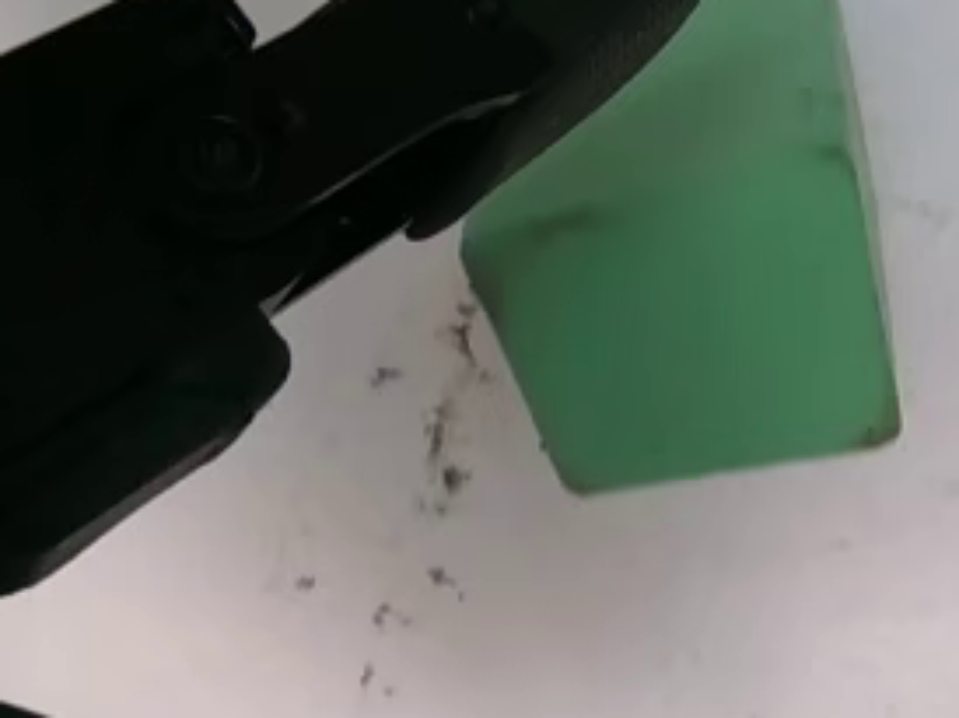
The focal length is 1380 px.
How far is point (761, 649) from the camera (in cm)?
29.3
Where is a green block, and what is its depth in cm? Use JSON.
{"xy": [680, 288], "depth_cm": 16.8}
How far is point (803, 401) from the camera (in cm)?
17.7
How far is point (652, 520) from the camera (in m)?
0.27
